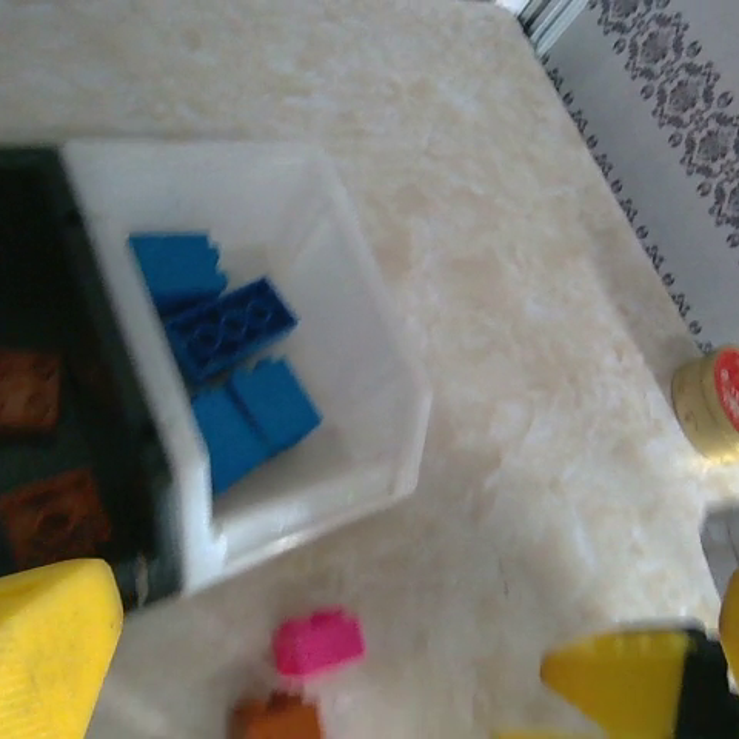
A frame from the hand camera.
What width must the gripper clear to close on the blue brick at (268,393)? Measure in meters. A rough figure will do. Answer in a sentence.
The estimated width of the blue brick at (268,393) is 0.03 m.
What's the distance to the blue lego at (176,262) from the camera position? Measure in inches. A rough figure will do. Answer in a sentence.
The blue lego at (176,262) appears at a camera distance of 11 in.
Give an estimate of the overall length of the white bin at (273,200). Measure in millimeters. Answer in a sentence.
At full length, the white bin at (273,200) measures close to 186 mm.
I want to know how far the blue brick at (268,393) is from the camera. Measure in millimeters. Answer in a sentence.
Looking through the camera, the blue brick at (268,393) is about 289 mm away.
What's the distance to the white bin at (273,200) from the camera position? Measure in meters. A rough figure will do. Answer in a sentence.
The camera sees the white bin at (273,200) at a depth of 0.32 m.
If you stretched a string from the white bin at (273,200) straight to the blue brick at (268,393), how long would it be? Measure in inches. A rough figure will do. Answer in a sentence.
The white bin at (273,200) and the blue brick at (268,393) are 4 in apart.
